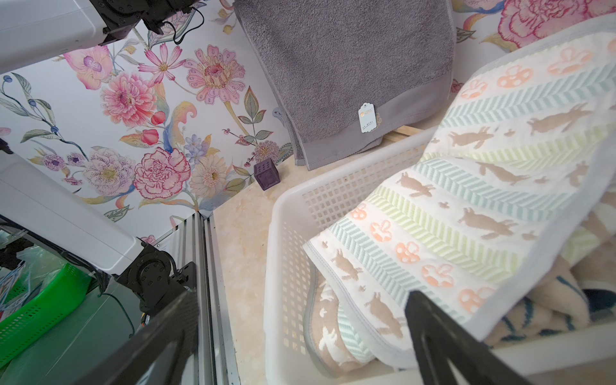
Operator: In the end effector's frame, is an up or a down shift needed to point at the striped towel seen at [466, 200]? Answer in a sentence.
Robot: For pointing at the striped towel seen at [466, 200], the required vertical shift in the tool frame is down.
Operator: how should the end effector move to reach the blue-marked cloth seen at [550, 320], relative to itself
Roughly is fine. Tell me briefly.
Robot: Roughly 0.19 metres right, 0.07 metres down and 0.04 metres forward.
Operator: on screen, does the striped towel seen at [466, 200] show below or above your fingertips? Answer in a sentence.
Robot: In the shot, the striped towel seen at [466, 200] is above the fingertips.
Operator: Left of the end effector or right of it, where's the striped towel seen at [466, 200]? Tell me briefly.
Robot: Right, judging by the image.
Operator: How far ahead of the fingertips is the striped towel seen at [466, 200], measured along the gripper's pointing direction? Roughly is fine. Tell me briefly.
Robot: Around 0.13 metres forward.
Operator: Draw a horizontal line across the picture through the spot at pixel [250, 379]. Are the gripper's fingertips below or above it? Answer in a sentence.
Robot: In the picture, the gripper's fingertips are above the spot at pixel [250, 379].
